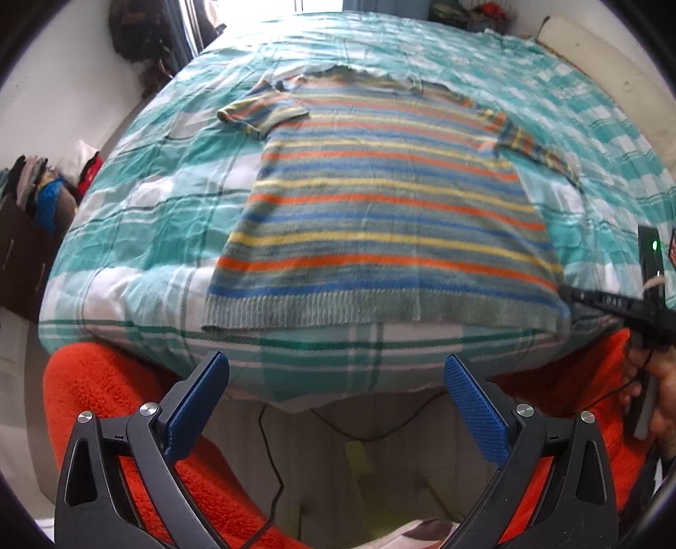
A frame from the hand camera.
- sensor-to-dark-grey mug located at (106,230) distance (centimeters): dark-grey mug not found
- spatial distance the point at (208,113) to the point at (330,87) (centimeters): 22.2
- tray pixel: no tray visible
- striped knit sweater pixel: (380,202)
